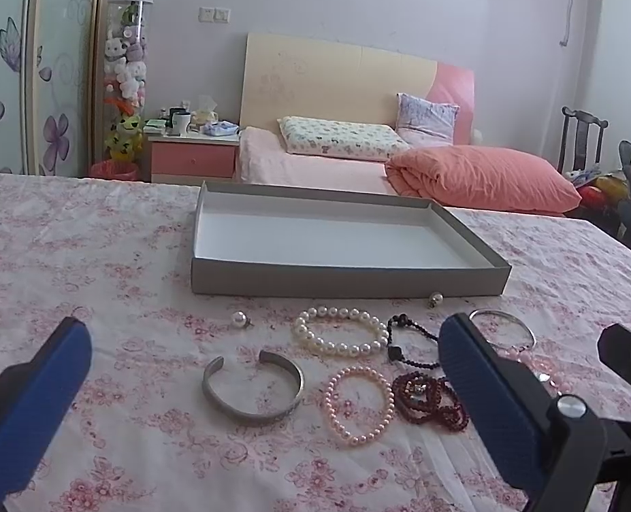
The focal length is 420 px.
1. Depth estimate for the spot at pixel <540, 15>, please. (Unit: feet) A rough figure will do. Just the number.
8
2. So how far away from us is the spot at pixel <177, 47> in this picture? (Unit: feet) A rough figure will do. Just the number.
7
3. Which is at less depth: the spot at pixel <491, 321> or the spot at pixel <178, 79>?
spot at pixel <491, 321>
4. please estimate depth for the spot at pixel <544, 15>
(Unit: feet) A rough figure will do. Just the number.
8
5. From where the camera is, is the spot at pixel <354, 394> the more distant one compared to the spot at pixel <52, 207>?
no
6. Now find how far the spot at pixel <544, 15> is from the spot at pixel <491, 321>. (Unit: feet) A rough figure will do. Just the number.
10
